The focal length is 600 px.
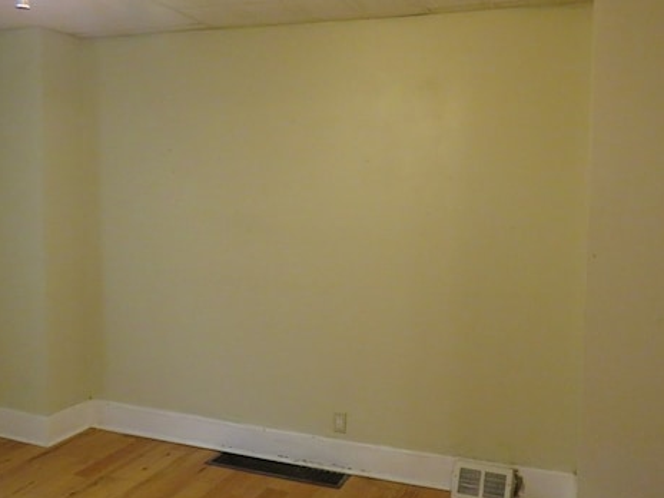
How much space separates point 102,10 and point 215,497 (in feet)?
8.12

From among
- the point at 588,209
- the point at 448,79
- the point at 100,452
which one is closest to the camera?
the point at 588,209

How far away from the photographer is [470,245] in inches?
115

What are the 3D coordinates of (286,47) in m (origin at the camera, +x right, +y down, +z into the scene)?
(-0.24, -1.08, 3.21)

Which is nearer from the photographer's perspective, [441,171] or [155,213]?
[441,171]

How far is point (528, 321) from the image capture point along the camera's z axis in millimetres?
2852

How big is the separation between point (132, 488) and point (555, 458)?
6.92 ft

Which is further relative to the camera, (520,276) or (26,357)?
(26,357)

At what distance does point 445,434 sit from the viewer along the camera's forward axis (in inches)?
120

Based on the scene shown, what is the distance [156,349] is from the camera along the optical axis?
12.0 ft

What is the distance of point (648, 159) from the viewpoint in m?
2.32

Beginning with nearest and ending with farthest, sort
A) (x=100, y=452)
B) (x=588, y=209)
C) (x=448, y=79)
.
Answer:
(x=588, y=209)
(x=448, y=79)
(x=100, y=452)

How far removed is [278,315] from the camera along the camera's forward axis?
3.34 meters

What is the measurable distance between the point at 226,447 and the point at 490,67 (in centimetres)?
252

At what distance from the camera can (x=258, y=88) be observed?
328 cm

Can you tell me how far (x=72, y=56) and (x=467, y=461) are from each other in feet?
10.5

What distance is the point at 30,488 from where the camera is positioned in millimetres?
3096

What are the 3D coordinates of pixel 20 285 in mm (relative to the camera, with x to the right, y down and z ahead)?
(-1820, 212, 3598)

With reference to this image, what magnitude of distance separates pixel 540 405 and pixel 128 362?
95.4 inches

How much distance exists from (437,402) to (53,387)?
2.24 metres

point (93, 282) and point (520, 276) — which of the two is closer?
point (520, 276)

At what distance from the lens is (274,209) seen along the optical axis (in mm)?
3303

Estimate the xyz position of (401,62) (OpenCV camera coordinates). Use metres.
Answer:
(0.35, -0.94, 2.98)
